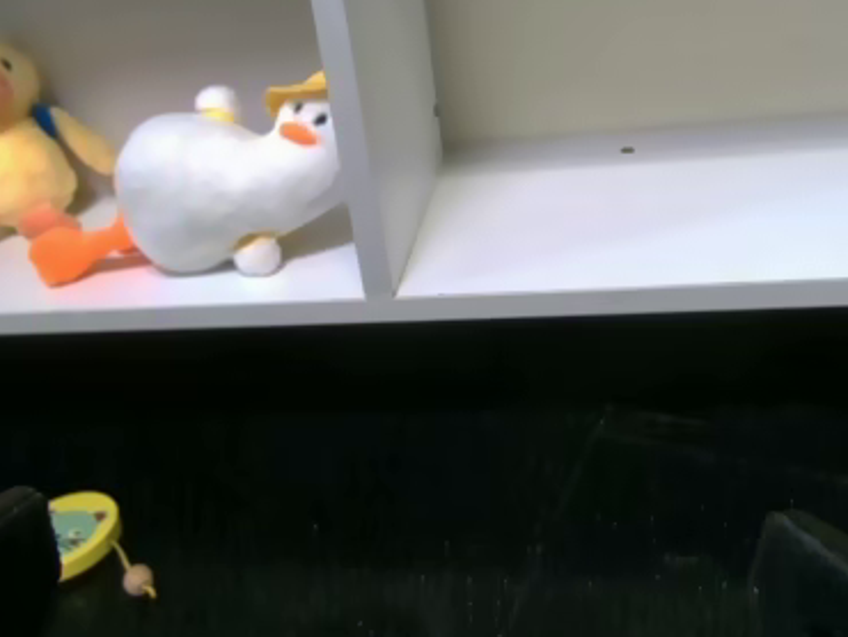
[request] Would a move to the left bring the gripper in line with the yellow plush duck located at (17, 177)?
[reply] yes
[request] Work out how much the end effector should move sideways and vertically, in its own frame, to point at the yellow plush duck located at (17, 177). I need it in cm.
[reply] left 23.7; down 8.0
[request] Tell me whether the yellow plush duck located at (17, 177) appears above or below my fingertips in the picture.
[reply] above
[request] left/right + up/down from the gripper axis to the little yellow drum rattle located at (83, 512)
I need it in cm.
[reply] left 15.5; down 18.3
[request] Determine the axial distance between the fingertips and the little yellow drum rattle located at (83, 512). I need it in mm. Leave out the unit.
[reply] 176
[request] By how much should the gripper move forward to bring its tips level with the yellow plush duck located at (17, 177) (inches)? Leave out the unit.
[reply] 13.1
